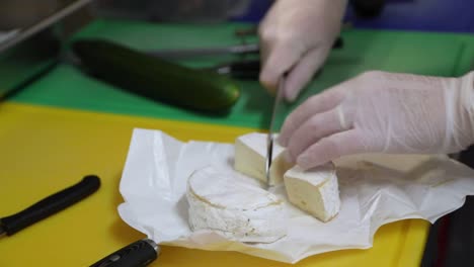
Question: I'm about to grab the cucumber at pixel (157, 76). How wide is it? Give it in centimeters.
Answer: 5.4 cm wide.

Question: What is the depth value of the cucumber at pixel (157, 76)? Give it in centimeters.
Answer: 124.2 cm.

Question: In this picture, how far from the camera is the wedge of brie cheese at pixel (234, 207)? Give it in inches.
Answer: I'd estimate 36.5 in.

